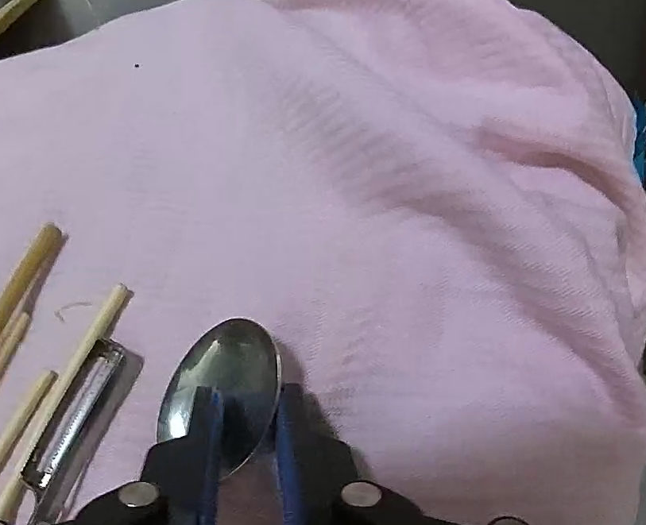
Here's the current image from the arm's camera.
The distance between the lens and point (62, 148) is 20.3 cm.
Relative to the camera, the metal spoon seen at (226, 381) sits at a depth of 11.6 cm.
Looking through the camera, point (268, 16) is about 19.8 cm away.
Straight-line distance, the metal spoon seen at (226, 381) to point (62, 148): 15.6 cm.
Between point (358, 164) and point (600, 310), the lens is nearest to point (600, 310).
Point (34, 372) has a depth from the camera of 13.9 cm.
